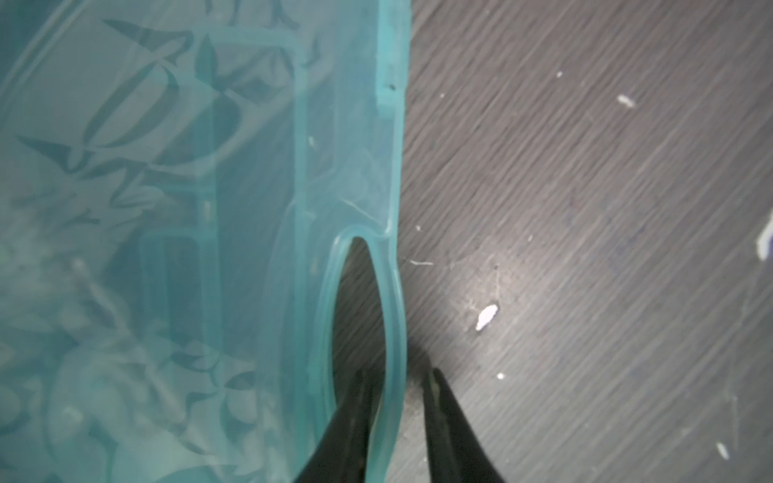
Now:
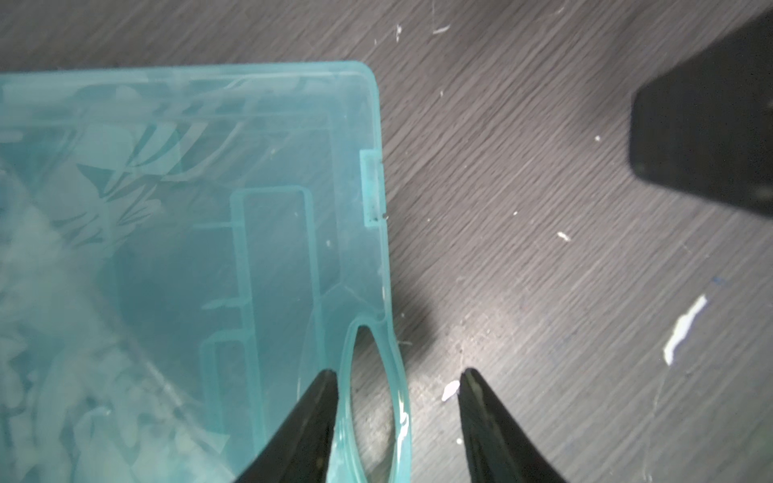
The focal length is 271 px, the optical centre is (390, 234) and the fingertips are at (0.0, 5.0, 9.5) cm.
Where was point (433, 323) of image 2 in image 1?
[459, 235]
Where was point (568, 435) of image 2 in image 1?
[634, 357]
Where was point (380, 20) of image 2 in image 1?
out of view
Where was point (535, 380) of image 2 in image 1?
[591, 294]
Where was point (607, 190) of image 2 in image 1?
[686, 28]
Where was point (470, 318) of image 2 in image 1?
[505, 224]
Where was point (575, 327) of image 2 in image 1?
[643, 223]
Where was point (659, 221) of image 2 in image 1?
[758, 66]
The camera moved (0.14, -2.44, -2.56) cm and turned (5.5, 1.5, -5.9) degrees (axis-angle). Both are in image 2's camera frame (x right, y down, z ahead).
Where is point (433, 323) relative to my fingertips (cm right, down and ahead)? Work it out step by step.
Match in image 1: (459, 235)
Lens distortion: small, but non-square pixels can throw off triangulation
Depth ~ 11.5 cm
Right of the camera ~ 1.8 cm
Down from the camera ~ 3.5 cm
From the fingertips = (right, down, depth) - fingertips = (1.8, 3.5, 11.5) - (0.0, 5.0, 9.5) = (1.8, -1.5, 2.0) cm
Between the fingers? no
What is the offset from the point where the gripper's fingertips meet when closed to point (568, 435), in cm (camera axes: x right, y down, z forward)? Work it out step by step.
Match in image 1: (634, 357)
Lens distortion: small
With the camera's turn undone = (634, 357) rotated by (-5.5, -1.5, 5.9) degrees = (619, 412)
Disparity in x = 619 - 568 = 51 px
Pixels from centre = 619 - 390 = 229 px
Depth = (focal length * move right - pixels from centre * move ahead) / disparity = (271 * 0.14 - 229 * (-2.56)) / 51 = (37.94 - (-586.24)) / 51 = 624.18 / 51 = 12.2 cm
Right of the camera ~ 8.0 cm
Down from the camera ~ 8.5 cm
From the fingertips = (right, down, depth) - fingertips = (8.0, 8.5, 12.2) - (0.0, 5.0, 9.5) = (8.0, 3.5, 2.7) cm
Between the fingers? no
